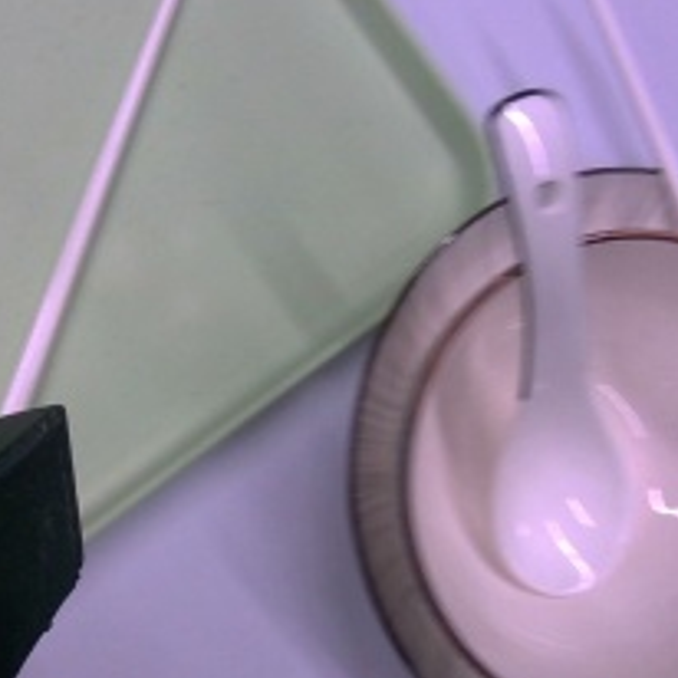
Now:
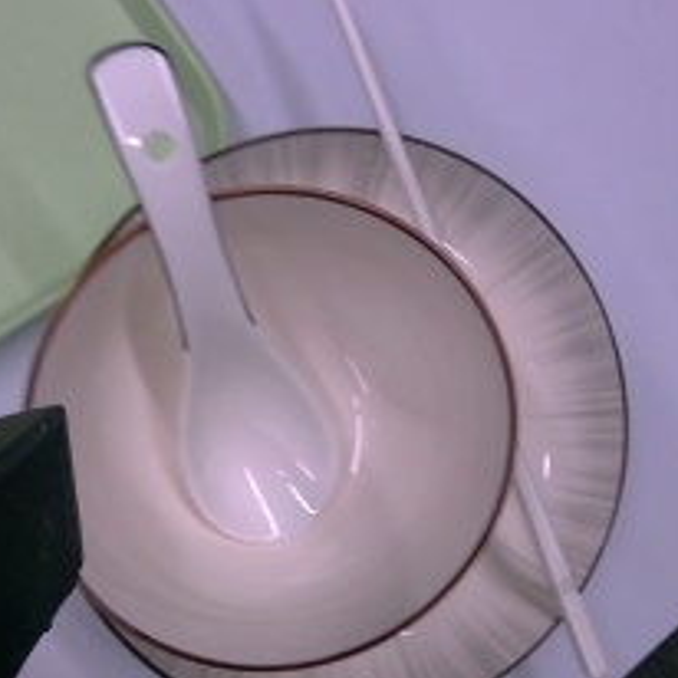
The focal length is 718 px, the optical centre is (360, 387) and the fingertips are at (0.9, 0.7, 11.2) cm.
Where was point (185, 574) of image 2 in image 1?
[489, 617]
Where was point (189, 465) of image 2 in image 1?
[501, 517]
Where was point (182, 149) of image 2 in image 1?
[568, 194]
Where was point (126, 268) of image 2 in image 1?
[486, 316]
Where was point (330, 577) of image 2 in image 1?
[622, 637]
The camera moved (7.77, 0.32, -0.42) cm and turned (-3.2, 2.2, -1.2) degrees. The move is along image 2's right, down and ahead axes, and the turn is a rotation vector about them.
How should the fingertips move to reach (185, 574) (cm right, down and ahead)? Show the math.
Match in image 1: (489, 617)
Lens distortion: small
With the camera's turn undone = (489, 617) rotated by (3.2, -2.2, 1.2) degrees = (455, 575)
Parallax in x = 455 - 185 = 270 px
Pixels from centre = 455 - 360 = 95 px
Depth = (focal length * move right - pixels from centre * move ahead) / parallax = (718 * 7.77 - 95 * (-0.42)) / 270 = (5578.86 - (-39.9)) / 270 = 5618.76 / 270 = 20.8 cm
Right of the camera = (x - centre x) * depth / focal length = (185 - 360) * 20.8 / 718 = -5.1 cm
Down from the camera = (y - centre y) * depth / focal length = (574 - 387) * 20.8 / 718 = 5.4 cm
From the fingertips = (right, down, depth) - fingertips = (-5.1, 5.4, 20.8) - (0.9, 0.7, 11.2) = (-6.0, 4.7, 9.6) cm
Between the fingers? no
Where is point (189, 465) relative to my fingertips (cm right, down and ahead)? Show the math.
Match in image 1: (501, 517)
Lens distortion: small
With the camera's turn undone = (501, 517) rotated by (3.2, -2.2, 1.2) degrees = (469, 478)
Parallax in x = 469 - 189 = 280 px
Pixels from centre = 469 - 360 = 109 px
Depth = (focal length * move right - pixels from centre * move ahead) / parallax = (718 * 7.77 - 109 * (-0.42)) / 280 = (5578.86 - (-45.78)) / 280 = 5624.64 / 280 = 20.1 cm
Right of the camera = (x - centre x) * depth / focal length = (189 - 360) * 20.1 / 718 = -4.8 cm
Down from the camera = (y - centre y) * depth / focal length = (465 - 387) * 20.1 / 718 = 2.2 cm
From the fingertips = (right, down, depth) - fingertips = (-4.8, 2.2, 20.1) - (0.9, 0.7, 11.2) = (-5.7, 1.5, 8.9) cm
Between the fingers? no
